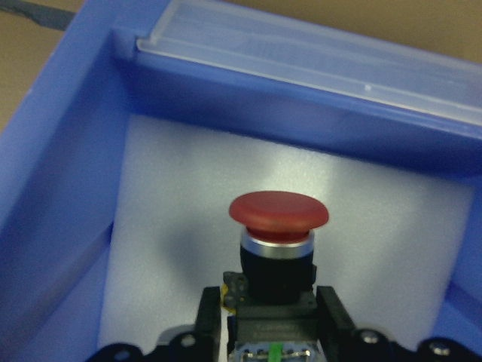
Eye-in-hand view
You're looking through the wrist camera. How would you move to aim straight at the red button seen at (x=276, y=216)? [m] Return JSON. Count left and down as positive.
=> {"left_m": -0.001, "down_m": -0.048}
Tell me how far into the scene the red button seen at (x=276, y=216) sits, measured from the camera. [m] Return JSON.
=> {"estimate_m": 0.128}
